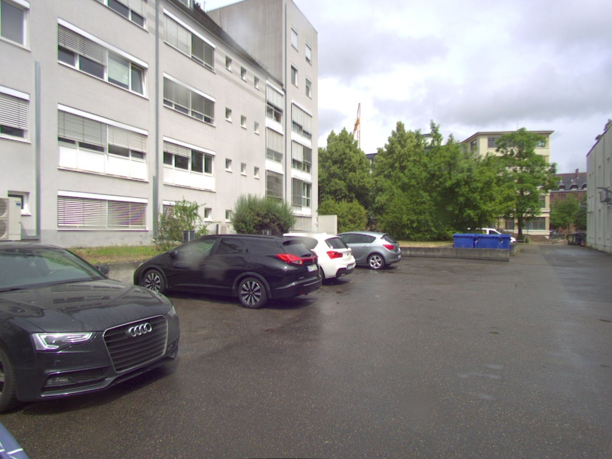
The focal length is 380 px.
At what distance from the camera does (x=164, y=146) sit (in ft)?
60.5

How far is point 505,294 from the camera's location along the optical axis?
9.09 metres

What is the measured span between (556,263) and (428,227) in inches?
379

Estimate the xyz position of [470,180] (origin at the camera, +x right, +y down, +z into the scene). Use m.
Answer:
(11.52, -3.35, 27.42)

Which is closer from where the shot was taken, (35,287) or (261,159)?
(35,287)

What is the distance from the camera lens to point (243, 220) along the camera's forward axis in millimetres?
18124

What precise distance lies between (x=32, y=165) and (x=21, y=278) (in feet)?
32.6

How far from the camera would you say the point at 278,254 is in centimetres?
739

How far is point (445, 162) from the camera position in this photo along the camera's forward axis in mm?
27919

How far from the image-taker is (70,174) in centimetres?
1380

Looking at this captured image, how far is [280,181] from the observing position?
30.0 metres

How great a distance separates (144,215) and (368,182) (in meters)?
30.7

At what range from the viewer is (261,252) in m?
7.81

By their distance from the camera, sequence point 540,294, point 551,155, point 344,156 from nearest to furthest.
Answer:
point 540,294, point 344,156, point 551,155

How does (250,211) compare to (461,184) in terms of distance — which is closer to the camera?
(250,211)

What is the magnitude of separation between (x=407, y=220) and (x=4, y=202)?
77.8ft

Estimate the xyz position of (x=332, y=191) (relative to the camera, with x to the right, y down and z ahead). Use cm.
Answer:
(310, -427, 4455)

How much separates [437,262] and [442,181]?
10.7 meters

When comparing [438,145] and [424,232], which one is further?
[438,145]

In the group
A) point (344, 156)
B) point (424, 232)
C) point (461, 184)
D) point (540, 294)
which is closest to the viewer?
point (540, 294)

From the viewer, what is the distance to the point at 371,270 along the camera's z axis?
15275 millimetres

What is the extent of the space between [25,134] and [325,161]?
1458 inches

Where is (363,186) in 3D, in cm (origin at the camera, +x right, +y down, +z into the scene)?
(651, -477, 4355)
